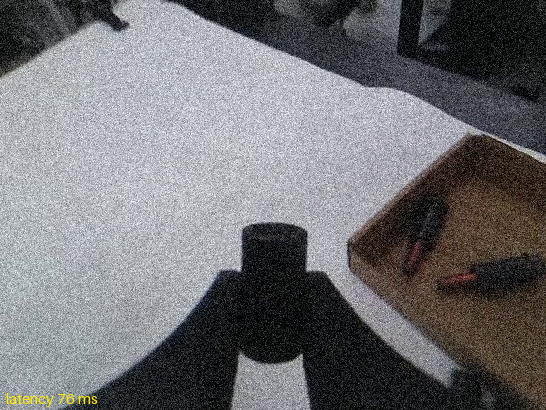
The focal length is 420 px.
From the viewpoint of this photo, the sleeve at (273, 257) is 10.5 cm away.
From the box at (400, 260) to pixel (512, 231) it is 9.3 cm.
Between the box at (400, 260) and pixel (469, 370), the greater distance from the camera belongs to the box at (400, 260).
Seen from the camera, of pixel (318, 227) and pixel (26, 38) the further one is pixel (26, 38).
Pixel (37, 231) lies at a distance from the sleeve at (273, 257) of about 37.0 cm.
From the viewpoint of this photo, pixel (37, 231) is 39.9 cm away.
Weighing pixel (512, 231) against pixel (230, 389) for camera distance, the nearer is pixel (230, 389).
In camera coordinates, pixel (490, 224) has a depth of 34.2 cm.
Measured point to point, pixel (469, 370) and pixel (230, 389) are 22.3 cm apart.
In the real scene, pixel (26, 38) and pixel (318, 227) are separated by 187.6 cm, point to point.
